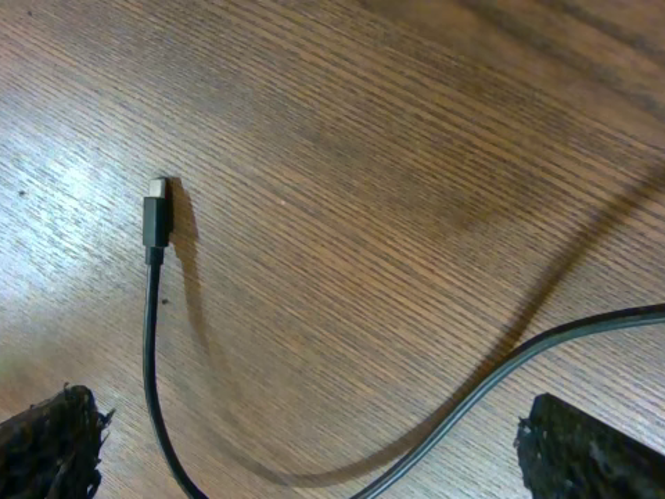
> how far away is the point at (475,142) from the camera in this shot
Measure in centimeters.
13.1 cm.
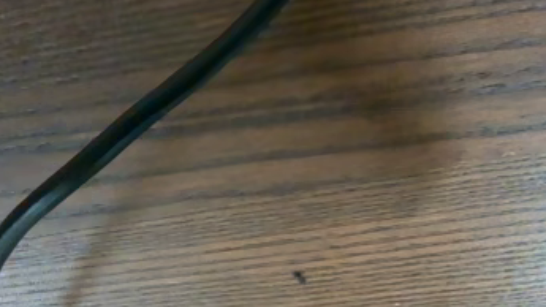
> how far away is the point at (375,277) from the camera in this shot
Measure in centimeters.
14.1 cm.
